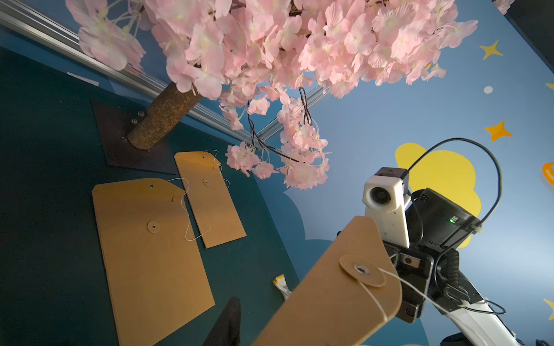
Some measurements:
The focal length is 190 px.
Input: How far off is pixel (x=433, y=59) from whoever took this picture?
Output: 26.6 cm.
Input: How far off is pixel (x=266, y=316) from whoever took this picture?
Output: 50.3 cm.
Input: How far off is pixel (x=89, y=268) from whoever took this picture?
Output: 25.7 cm.
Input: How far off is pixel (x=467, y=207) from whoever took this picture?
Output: 60.2 cm.
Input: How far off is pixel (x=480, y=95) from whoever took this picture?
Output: 59.2 cm.
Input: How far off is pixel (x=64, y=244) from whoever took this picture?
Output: 24.7 cm.
